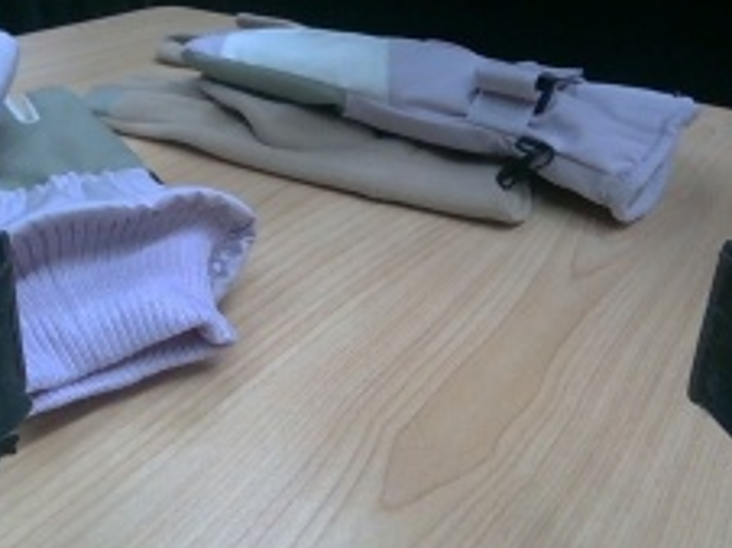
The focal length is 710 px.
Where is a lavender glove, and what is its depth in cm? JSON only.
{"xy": [584, 134], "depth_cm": 28.4}
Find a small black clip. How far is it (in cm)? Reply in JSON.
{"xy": [536, 154], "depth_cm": 28.6}
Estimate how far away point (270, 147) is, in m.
0.34
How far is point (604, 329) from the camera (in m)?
0.22
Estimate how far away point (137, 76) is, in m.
0.46
